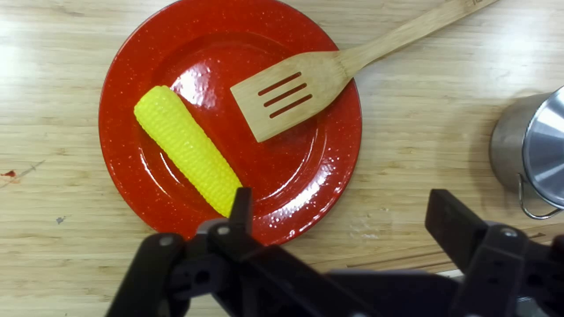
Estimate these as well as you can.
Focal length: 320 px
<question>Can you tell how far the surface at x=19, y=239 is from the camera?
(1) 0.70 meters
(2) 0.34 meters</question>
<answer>(2) 0.34 meters</answer>
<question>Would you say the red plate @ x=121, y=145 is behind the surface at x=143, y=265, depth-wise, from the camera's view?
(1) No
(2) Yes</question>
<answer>(2) Yes</answer>
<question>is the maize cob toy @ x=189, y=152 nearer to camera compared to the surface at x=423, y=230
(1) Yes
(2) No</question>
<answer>(1) Yes</answer>
